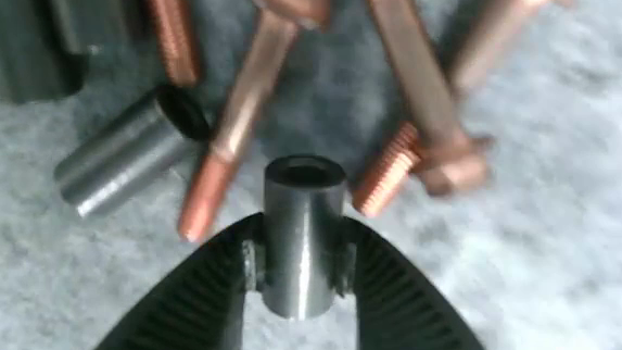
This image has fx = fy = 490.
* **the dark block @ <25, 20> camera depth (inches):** 4.0
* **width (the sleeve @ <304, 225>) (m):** 0.019
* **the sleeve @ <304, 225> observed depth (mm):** 106
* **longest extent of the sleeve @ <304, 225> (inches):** 1.5
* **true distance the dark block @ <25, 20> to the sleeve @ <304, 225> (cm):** 7.2
